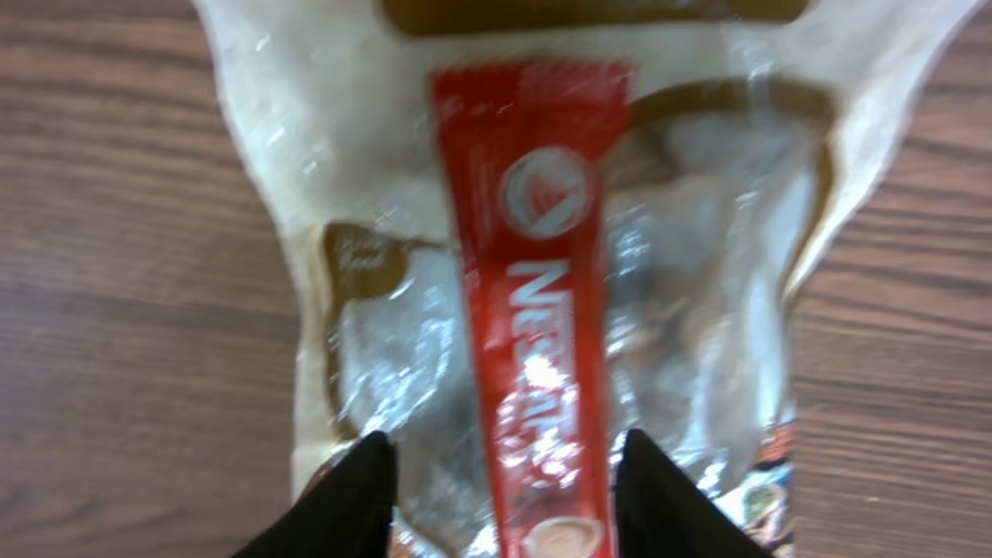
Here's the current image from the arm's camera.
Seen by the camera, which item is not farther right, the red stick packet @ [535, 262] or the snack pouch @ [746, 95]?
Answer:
The red stick packet.
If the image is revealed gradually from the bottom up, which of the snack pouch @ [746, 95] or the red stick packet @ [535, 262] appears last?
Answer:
The snack pouch.
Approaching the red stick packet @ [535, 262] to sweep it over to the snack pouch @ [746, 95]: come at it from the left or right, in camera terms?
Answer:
Left.
